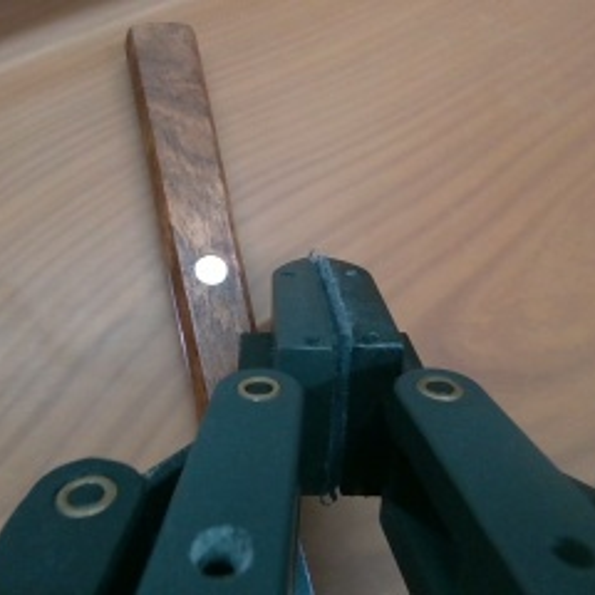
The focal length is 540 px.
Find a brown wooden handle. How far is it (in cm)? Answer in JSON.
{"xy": [211, 293], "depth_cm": 9.3}
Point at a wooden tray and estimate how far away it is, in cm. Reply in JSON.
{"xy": [524, 154], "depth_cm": 14.2}
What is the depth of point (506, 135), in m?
0.143
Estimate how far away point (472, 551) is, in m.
0.052
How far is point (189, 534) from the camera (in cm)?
5.0
